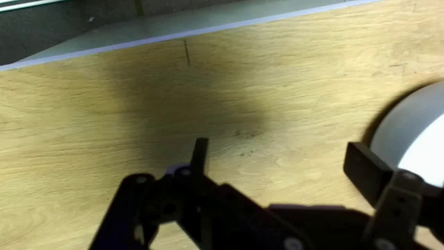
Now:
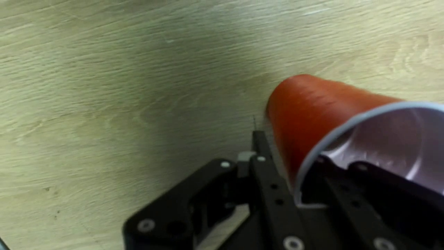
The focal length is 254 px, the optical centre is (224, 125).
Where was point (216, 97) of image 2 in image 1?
out of view
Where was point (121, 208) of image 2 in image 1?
out of view
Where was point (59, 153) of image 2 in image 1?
out of view
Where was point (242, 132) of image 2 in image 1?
out of view
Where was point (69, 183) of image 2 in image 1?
out of view
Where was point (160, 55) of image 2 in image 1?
out of view
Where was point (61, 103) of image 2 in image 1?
out of view
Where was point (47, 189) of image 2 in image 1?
out of view
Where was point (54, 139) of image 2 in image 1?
out of view
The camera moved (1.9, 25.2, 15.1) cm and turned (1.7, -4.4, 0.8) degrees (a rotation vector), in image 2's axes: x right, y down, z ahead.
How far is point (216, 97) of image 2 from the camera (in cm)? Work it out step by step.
Same point in image 1: out of view, so can't triangulate
Depth by eye ≈ 23.0 cm
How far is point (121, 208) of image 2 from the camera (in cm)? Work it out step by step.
Same point in image 1: out of view, so can't triangulate
Depth by eye ≈ 27.1 cm
